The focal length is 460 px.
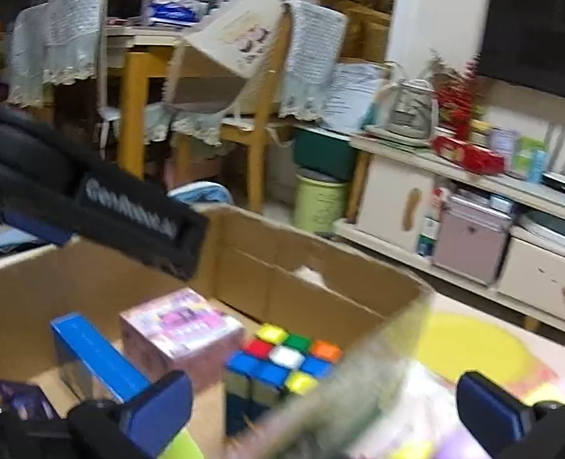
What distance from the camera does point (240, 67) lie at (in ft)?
4.862

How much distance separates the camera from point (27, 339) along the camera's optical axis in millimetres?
292

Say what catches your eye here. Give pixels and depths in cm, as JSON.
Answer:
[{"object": "blue box", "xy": [97, 361], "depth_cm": 27.0}]

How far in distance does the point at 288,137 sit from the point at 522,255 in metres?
0.951

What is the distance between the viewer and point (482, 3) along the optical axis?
135.2 centimetres

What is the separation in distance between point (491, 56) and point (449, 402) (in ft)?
4.480

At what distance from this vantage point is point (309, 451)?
0.212 metres

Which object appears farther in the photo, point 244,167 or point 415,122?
point 244,167

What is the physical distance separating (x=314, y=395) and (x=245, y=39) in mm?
1431

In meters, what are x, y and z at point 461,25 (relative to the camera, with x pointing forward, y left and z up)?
(1.421, -0.602, 0.726)

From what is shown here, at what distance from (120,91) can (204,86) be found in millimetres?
310

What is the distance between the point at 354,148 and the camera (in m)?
1.543

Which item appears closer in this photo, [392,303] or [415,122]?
[392,303]

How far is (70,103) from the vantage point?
156.8 centimetres

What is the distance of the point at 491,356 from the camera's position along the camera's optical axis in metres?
0.403

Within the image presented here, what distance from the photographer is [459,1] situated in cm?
140.6

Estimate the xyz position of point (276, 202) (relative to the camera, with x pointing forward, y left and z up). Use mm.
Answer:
(1986, 25, 114)

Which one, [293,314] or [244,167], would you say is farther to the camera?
[244,167]
